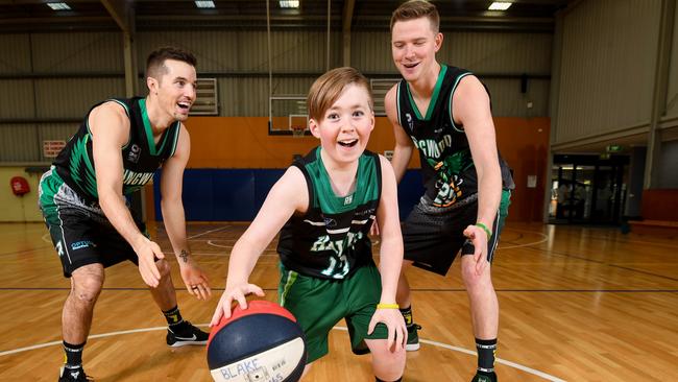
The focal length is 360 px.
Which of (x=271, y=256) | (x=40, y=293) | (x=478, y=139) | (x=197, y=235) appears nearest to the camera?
(x=478, y=139)

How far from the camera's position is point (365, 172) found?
5.54 feet

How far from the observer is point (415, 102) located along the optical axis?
2.18 metres

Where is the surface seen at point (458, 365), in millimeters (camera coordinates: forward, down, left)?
(2352, 1155, -790)

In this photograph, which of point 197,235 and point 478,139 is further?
point 197,235

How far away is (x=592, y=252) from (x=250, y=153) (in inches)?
403

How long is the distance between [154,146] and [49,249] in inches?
272

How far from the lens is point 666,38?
8820 millimetres

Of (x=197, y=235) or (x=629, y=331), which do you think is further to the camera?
(x=197, y=235)

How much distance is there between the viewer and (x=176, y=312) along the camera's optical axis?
265cm

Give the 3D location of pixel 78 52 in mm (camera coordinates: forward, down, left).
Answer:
(12477, -4848, 9130)

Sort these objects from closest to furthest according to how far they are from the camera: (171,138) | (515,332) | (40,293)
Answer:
1. (171,138)
2. (515,332)
3. (40,293)

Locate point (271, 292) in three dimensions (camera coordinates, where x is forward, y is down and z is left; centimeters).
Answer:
(406, 116, 77)

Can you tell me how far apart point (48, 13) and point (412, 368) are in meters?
16.2

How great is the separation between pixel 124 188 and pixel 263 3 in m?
11.6

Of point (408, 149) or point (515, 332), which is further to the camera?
point (515, 332)

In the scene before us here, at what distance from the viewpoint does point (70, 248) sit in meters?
2.09

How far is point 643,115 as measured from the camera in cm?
938

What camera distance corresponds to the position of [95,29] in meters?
12.4

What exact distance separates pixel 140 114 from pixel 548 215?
13830mm

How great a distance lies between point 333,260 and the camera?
5.66 feet

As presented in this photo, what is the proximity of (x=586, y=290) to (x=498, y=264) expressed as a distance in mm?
1594

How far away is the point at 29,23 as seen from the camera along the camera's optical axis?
40.5 ft
